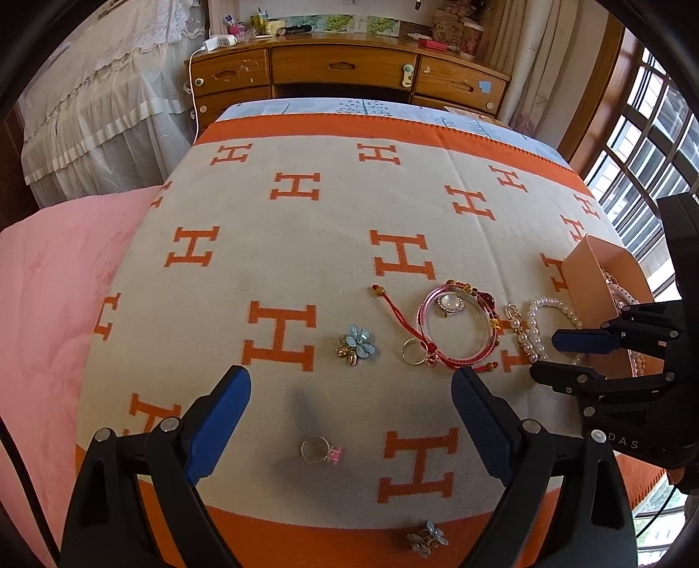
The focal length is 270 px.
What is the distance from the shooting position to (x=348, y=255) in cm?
19.8

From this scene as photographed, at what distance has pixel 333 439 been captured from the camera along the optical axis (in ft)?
0.45

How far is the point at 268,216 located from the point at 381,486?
0.22 meters

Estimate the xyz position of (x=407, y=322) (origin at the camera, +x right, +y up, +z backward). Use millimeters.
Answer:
(39, -17, -174)

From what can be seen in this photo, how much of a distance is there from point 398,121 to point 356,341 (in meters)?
0.34

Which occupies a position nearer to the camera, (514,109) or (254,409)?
(254,409)

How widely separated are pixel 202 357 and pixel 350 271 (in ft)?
0.39

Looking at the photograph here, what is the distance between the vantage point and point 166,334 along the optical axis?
0.16 metres

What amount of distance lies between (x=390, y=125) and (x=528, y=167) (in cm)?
21.9

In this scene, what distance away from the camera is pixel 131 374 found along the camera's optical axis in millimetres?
141

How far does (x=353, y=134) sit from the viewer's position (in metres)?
0.29

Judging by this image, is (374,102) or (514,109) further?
(514,109)

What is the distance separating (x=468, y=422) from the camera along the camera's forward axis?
0.09 meters

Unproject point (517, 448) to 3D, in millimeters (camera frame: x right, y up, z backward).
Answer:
(52, -47, -60)

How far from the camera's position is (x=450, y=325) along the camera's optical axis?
0.17 metres

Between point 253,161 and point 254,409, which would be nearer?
point 254,409

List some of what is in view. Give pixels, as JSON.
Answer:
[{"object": "pink-stone ring", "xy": [321, 450]}]

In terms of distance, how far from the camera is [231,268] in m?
0.19
